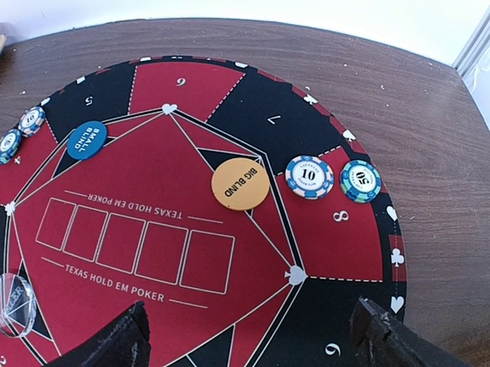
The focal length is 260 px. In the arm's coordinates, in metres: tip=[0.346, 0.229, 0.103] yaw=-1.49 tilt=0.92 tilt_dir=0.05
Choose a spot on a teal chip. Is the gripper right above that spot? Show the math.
Teal chip: at (360, 180)
Going straight down, the gripper lands at: (247, 317)
Gap right in the image ≈ 0.104 m
Gap up in the image ≈ 0.110 m
Image right, in the arm's axes = (cos(yaw), sin(yaw)) = (cos(-1.49), sin(-1.49)) = (0.081, -0.997)
Image up, in the arm's axes = (-sin(yaw), cos(yaw)) = (0.997, 0.081)
Move = gap right × image right + gap up × image up = 0.104 × (0.081, -0.997) + 0.110 × (0.997, 0.081) = (0.118, -0.095) m
New position = tip + move = (0.346, 0.229) + (0.118, -0.095) = (0.464, 0.134) m
Length of the move = √(0.118² + (-0.095)²) = 0.151 m
Lined up (within 0.02 m)? 0.151 ≥ 0.02, so no
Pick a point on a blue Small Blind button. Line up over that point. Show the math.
Blue Small Blind button: at (86, 140)
Going straight down, the gripper lands at: (247, 317)
Gap right in the image ≈ -0.166 m
Gap up in the image ≈ 0.154 m
Image right, in the arm's axes = (cos(yaw), sin(yaw)) = (cos(-1.49), sin(-1.49)) = (0.081, -0.997)
Image up, in the arm's axes = (-sin(yaw), cos(yaw)) = (0.997, 0.081)
Move = gap right × image right + gap up × image up = -0.166 × (0.081, -0.997) + 0.154 × (0.997, 0.081) = (0.140, 0.178) m
New position = tip + move = (0.346, 0.229) + (0.140, 0.178) = (0.486, 0.407) m
Length of the move = √(0.140² + 0.178²) = 0.226 m
Already lined up (within 0.02 m)? 0.226 ≥ 0.02, so no
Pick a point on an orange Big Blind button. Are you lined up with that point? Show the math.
Orange Big Blind button: at (240, 183)
Going straight down, the gripper lands at: (247, 317)
Gap right in the image ≈ -0.004 m
Gap up in the image ≈ 0.107 m
Image right, in the arm's axes = (cos(yaw), sin(yaw)) = (cos(-1.49), sin(-1.49)) = (0.081, -0.997)
Image up, in the arm's axes = (-sin(yaw), cos(yaw)) = (0.997, 0.081)
Move = gap right × image right + gap up × image up = -0.004 × (0.081, -0.997) + 0.107 × (0.997, 0.081) = (0.106, 0.013) m
New position = tip + move = (0.346, 0.229) + (0.106, 0.013) = (0.452, 0.242) m
Length of the move = √(0.106² + 0.013²) = 0.107 m
Lined up (within 0.02 m)? 0.107 ≥ 0.02, so no
